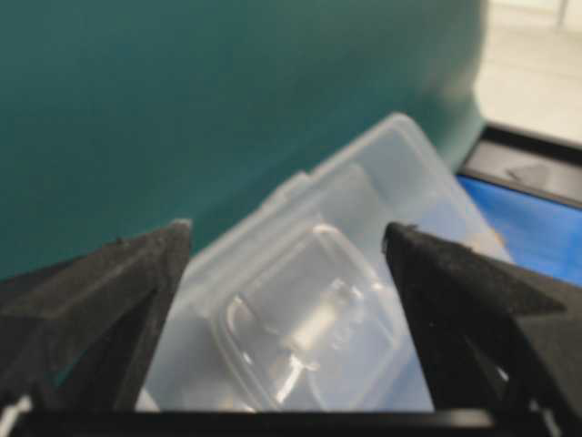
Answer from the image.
Checking the spot at pixel (498, 314) against the spot at pixel (330, 299), the farther from the camera turns out to be the spot at pixel (330, 299).
The spot at pixel (405, 364) has a depth from the camera of 47.1 cm.
The spot at pixel (436, 194) sits 58.4 cm from the camera.
The 3D distance between the spot at pixel (100, 87) and the spot at pixel (180, 373) comes to 18.3 cm.
The spot at pixel (281, 26) lies at roughly 41.1 cm from the camera.
In camera coordinates, the spot at pixel (100, 87) has a depth of 31.6 cm.
From where the picture was taken, the spot at pixel (180, 373) is about 37.1 cm away.
